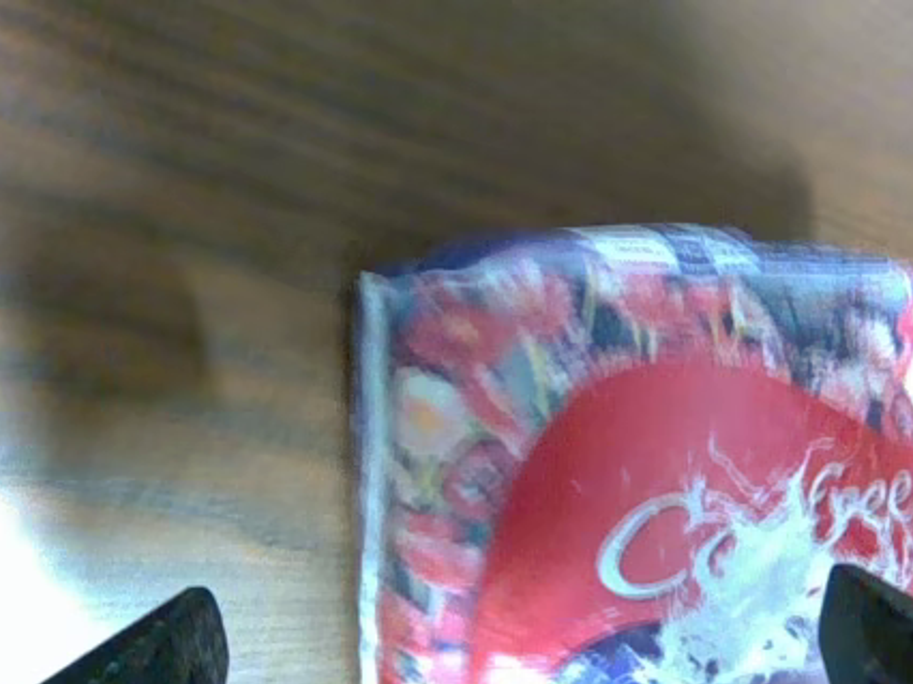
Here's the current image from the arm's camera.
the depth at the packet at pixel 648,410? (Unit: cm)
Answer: 11.1 cm
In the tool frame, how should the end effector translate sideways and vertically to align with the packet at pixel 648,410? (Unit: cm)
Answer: right by 2.3 cm, up by 2.1 cm
